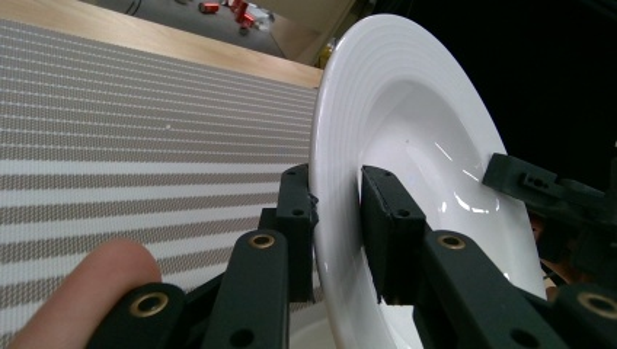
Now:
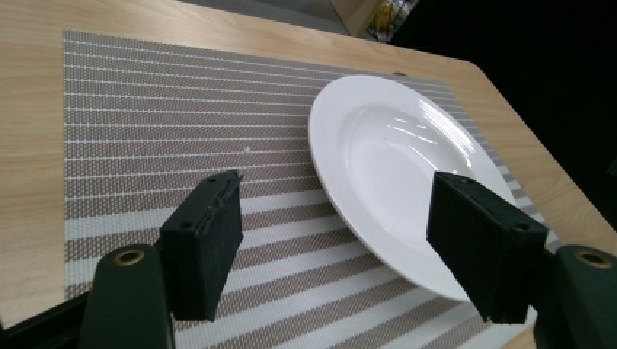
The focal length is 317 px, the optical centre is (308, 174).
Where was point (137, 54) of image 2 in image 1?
[70, 46]
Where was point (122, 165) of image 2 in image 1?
[47, 126]
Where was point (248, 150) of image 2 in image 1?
[169, 129]
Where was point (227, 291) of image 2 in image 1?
[138, 230]
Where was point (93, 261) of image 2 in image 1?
[9, 195]
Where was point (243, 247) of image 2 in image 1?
[157, 199]
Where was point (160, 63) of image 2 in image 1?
[93, 55]
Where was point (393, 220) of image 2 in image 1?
hidden
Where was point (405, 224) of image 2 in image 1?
hidden
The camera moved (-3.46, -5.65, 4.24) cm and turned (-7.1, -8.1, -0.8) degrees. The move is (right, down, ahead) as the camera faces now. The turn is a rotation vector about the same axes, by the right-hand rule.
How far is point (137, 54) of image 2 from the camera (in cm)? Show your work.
In image 1: (70, 46)
Lens distortion: small
With the camera's turn undone = (70, 46) rotated by (7.1, 8.1, 0.8) degrees = (125, 9)
Parallax in y = 9 - 54 = -45 px
Pixels from centre = 9 - 174 = -165 px
Depth = (focal length * move down - pixels from centre * move ahead) / parallax = (317 * (-5.65) - (-165) * 4.24) / (-45) = (-1791.05 - (-699.6)) / (-45) = -1091.45 / (-45) = 24.3 cm
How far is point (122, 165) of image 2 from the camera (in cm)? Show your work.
In image 1: (47, 126)
Lens distortion: small
With the camera's turn undone = (47, 126) rotated by (7.1, 8.1, 0.8) degrees = (110, 88)
Parallax in y = 88 - 165 = -77 px
Pixels from centre = 88 - 174 = -86 px
Depth = (focal length * move down - pixels from centre * move ahead) / parallax = (317 * (-5.65) - (-86) * 4.24) / (-77) = (-1791.05 - (-364.64)) / (-77) = -1426.41 / (-77) = 18.5 cm
